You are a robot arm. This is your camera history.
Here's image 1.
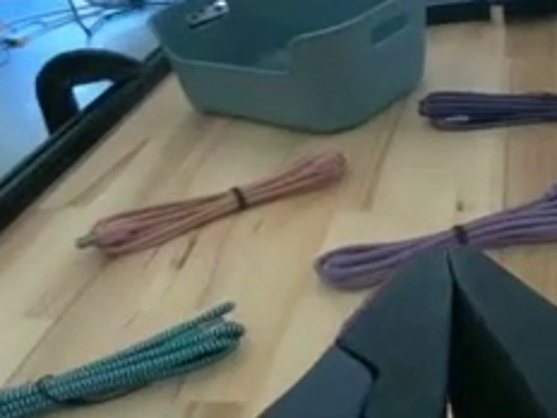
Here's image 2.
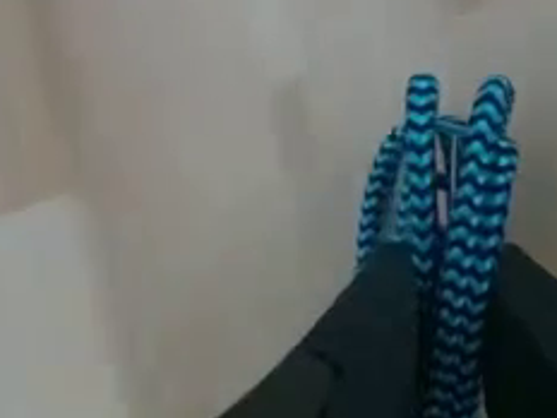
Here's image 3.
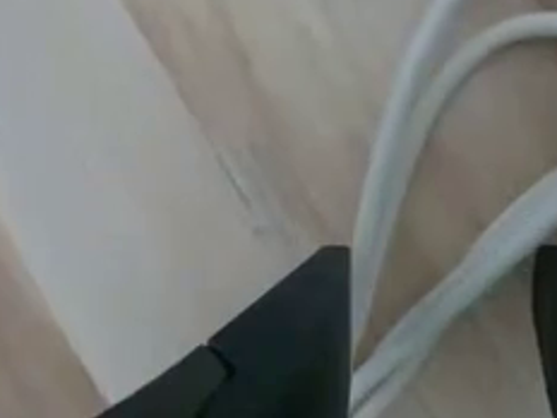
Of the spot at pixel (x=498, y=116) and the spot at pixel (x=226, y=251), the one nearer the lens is the spot at pixel (x=498, y=116).
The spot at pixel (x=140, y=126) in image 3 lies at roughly 12.9 cm from the camera.
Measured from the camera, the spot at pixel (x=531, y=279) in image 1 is 35.7 cm away.
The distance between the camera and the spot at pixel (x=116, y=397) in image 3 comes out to 14.2 cm.
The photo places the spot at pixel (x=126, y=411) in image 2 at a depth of 14.6 cm.
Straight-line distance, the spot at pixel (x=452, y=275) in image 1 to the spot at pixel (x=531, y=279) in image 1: 28.2 cm.
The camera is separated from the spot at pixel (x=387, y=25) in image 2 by 11.7 cm.
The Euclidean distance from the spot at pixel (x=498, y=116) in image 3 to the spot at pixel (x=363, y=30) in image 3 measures 2.3 cm.
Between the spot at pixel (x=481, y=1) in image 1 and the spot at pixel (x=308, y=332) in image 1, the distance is 42.6 cm.
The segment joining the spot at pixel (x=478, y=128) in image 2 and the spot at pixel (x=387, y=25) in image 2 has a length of 3.1 cm.
